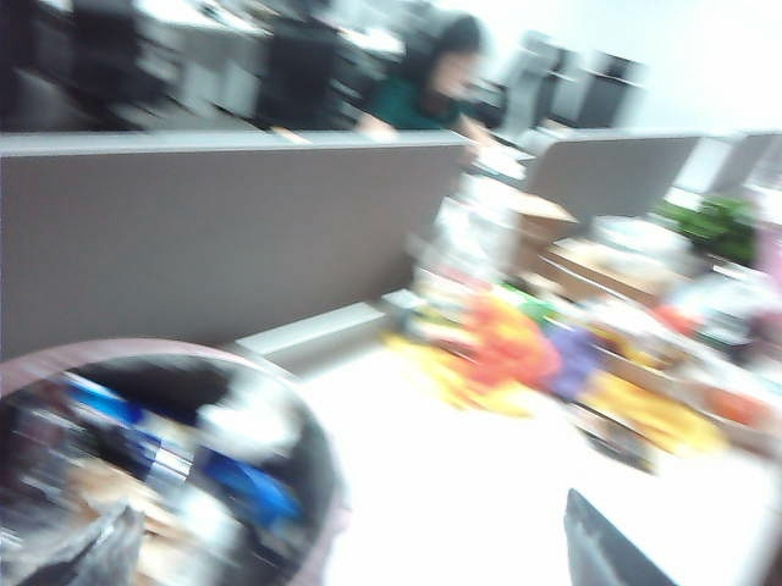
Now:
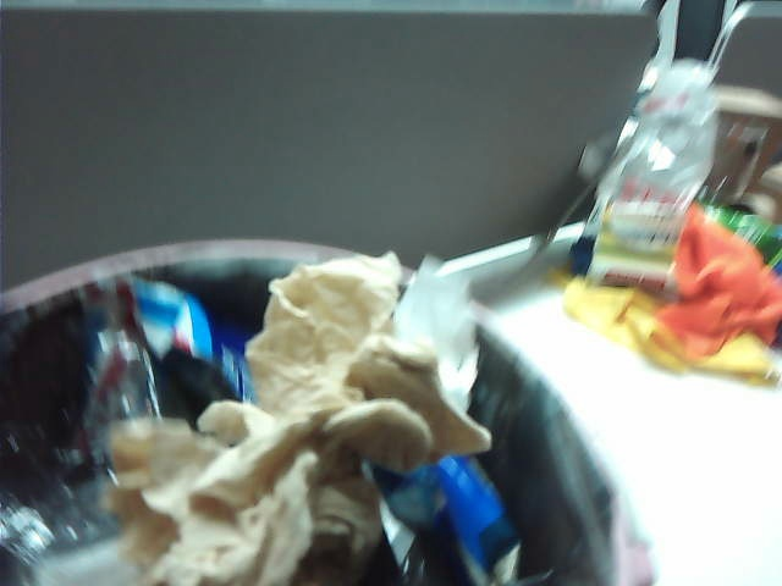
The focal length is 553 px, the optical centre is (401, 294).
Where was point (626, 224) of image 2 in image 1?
[437, 297]
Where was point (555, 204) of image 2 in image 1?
[389, 276]
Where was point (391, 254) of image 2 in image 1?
hidden
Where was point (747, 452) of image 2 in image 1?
[505, 471]
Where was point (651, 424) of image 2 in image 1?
[441, 452]
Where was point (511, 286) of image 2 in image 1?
[350, 342]
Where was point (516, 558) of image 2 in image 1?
[285, 521]
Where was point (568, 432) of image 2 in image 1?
[327, 456]
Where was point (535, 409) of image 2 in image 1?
[312, 443]
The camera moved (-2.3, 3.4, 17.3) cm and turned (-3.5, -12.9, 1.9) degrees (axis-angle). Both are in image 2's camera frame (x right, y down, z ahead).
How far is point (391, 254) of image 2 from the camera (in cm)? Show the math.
In image 1: hidden, so can't triangulate
Estimated depth: about 66.0 cm
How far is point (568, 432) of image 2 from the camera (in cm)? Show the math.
In image 1: (327, 456)
Lens distortion: small
With the camera's turn undone = (327, 456) rotated by (3.5, 12.9, -1.9) degrees = (457, 420)
Parallax in x = 457 - 568 = -111 px
Pixels from centre = 457 - 401 = 56 px
Depth = (focal length * move right - pixels from centre * move ahead) / parallax = (553 * (-2.3) - 56 * 17.3) / (-111) = (-1271.9 - 968.8) / (-111) = -2240.7 / (-111) = 20.2 cm
